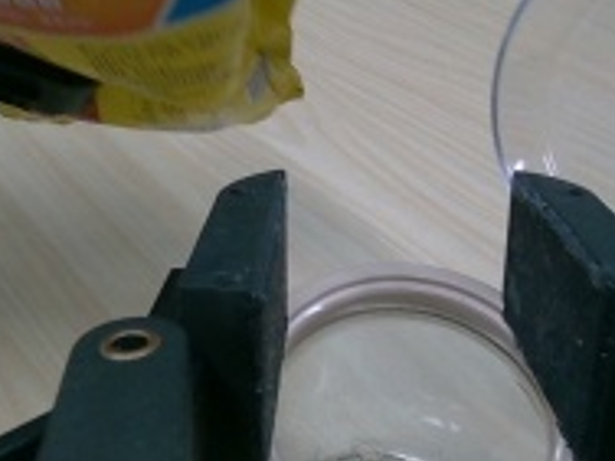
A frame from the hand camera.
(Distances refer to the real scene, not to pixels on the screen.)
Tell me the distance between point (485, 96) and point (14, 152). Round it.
roughly 26 cm

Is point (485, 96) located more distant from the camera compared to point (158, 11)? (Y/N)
Y

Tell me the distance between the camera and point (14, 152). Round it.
The depth is 37 cm.

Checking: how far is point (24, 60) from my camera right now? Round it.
The depth is 22 cm.

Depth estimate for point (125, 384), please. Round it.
6 cm, roughly.

